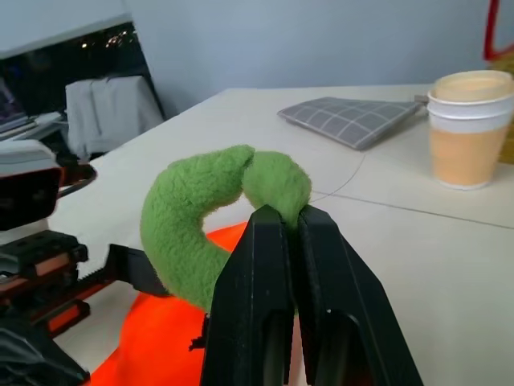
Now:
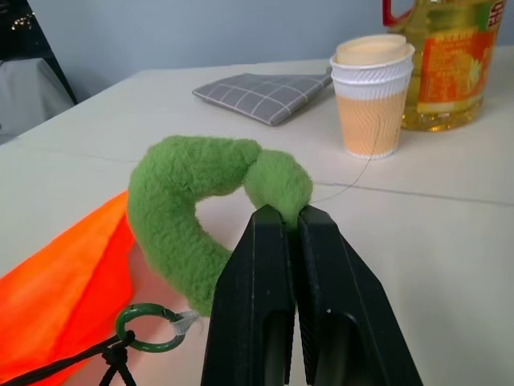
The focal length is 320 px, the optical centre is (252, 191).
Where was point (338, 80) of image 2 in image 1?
[434, 114]
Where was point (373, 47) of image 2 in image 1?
[473, 82]
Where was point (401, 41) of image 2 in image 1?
[506, 79]
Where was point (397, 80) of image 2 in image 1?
[498, 117]
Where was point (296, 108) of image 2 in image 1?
[383, 134]
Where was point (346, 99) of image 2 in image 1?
[441, 132]
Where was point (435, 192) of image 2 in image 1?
out of view
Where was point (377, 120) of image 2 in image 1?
[472, 153]
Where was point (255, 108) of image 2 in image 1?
[341, 131]
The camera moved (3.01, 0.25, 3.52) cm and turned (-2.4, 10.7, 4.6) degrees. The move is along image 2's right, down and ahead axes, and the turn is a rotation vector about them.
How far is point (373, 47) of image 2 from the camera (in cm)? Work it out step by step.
Same point in image 1: (473, 82)
Lens distortion: small
With the camera's turn undone = (473, 82) rotated by (2.4, -10.7, -4.6) degrees = (388, 65)
Parallax in y = 65 - 47 = 18 px
Pixels from centre = 65 - 191 = -126 px
Depth = (focal length * move down - pixels from centre * move ahead) / parallax = (320 * 0.25 - (-126) * 3.52) / 18 = (80 - (-443.52)) / 18 = 523.52 / 18 = 29.1 cm
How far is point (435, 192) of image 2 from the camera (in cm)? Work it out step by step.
Same point in image 1: out of view, so can't triangulate
Depth: about 25.7 cm
